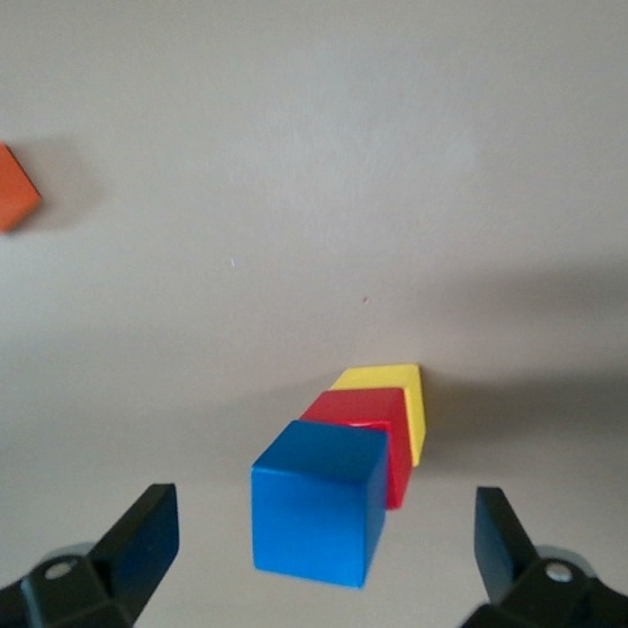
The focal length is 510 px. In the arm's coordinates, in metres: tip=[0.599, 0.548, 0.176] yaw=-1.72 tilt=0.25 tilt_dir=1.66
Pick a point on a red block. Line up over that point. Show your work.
Red block: at (372, 408)
Where the gripper would land: (364, 444)
Error right in the image ≈ -0.009 m
Error up in the image ≈ -0.003 m
Image right, in the arm's axes = (cos(yaw), sin(yaw)) = (cos(-1.72), sin(-1.72)) = (-0.149, -0.989)
Image up, in the arm's axes = (-sin(yaw), cos(yaw)) = (0.989, -0.149)
Move = error right * image right + error up * image up = -0.009 * (-0.149, -0.989) + (-0.003) * (0.989, -0.149) = (-0.002, 0.009) m
Target = tip + move = (0.599, 0.548) + (-0.002, 0.009) = (0.597, 0.557) m
Length of the move = sqrt((-0.002)^2 + 0.009^2) = 0.009 m
Lined up to begin with (within 0.02 m)? 0.009 < 0.02, so yes
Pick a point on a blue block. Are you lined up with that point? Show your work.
Blue block: at (319, 478)
Where the gripper would land: (364, 444)
Error right in the image ≈ -0.012 m
Error up in the image ≈ -0.004 m
Image right, in the arm's axes = (cos(yaw), sin(yaw)) = (cos(-1.72), sin(-1.72)) = (-0.149, -0.989)
Image up, in the arm's axes = (-sin(yaw), cos(yaw)) = (0.989, -0.149)
Move = error right * image right + error up * image up = -0.012 * (-0.149, -0.989) + (-0.004) * (0.989, -0.149) = (-0.002, 0.012) m
Target = tip + move = (0.599, 0.548) + (-0.002, 0.012) = (0.597, 0.560) m
Length of the move = sqrt((-0.002)^2 + 0.012^2) = 0.012 m
Lined up (within 0.02 m)? 0.012 < 0.02, so yes
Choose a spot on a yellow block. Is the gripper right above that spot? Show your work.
Yellow block: at (395, 376)
Where the gripper would land: (364, 444)
Error right in the image ≈ -0.006 m (measured in the arm's xy plane; from this camera angle, the point appears right of the landing spot)
Error up in the image ≈ -0.004 m
Image right, in the arm's axes = (cos(yaw), sin(yaw)) = (cos(-1.72), sin(-1.72)) = (-0.149, -0.989)
Image up, in the arm's axes = (-sin(yaw), cos(yaw)) = (0.989, -0.149)
Move = error right * image right + error up * image up = -0.006 * (-0.149, -0.989) + (-0.004) * (0.989, -0.149) = (-0.003, 0.007) m
Target = tip + move = (0.599, 0.548) + (-0.003, 0.007) = (0.596, 0.555) m
Length of the move = sqrt((-0.003)^2 + 0.007^2) = 0.008 m
Lined up (within 0.02 m)? 0.008 < 0.02, so yes
